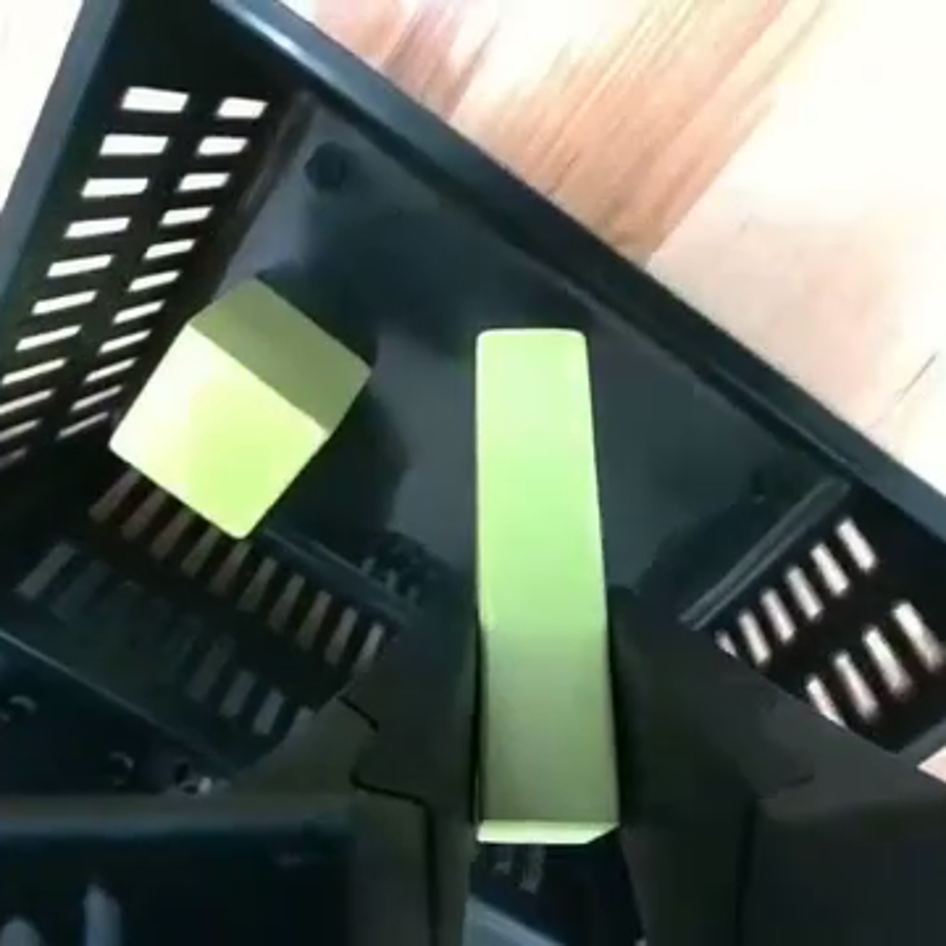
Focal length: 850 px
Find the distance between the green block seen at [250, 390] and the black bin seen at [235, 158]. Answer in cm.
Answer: 4.1cm.
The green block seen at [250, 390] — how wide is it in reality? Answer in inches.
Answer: 1.1in.
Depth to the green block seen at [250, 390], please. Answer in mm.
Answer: 143mm.
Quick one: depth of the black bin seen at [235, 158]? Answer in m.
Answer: 0.146m.
